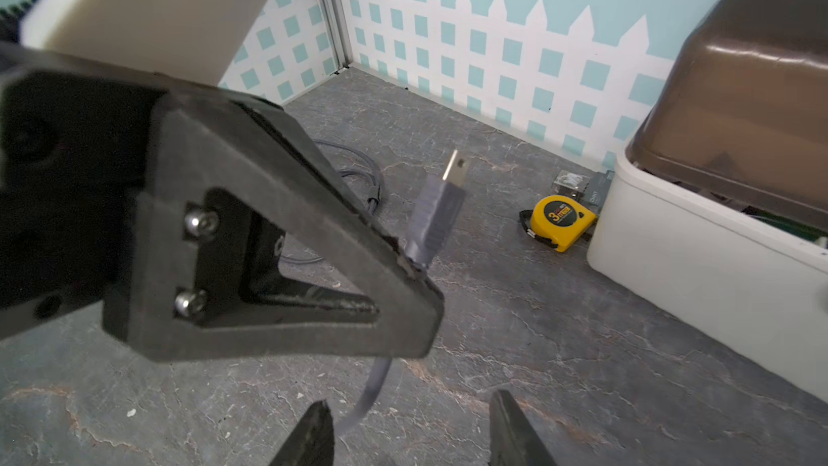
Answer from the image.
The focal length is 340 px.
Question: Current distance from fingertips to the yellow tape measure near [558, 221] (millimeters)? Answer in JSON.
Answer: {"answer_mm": 328}

